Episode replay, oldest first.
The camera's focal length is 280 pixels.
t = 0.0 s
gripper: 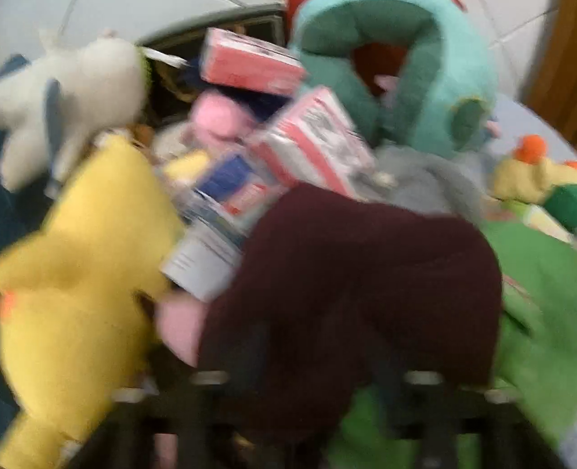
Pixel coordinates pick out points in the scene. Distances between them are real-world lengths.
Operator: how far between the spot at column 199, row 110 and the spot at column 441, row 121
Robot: Approximately 10.5in.
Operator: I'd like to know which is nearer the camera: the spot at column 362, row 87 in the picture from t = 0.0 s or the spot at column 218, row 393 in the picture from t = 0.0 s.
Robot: The spot at column 218, row 393 in the picture from t = 0.0 s.
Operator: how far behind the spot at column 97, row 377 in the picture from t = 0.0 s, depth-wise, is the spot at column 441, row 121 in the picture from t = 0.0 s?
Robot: Approximately 3.5in.
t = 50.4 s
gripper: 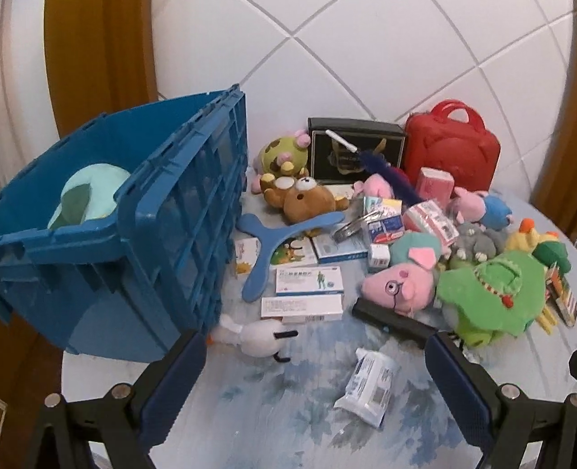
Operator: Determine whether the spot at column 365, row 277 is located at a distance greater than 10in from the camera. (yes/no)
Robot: Yes.
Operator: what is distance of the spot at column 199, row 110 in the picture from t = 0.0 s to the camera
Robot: Approximately 11.8in.
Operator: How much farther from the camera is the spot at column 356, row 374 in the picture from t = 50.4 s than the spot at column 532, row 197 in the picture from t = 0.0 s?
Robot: 3.6in.
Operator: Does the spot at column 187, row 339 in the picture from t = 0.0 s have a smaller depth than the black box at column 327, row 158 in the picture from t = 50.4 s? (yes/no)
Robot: Yes.
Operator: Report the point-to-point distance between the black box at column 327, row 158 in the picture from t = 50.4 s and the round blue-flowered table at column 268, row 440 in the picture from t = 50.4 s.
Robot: Approximately 26.3in.
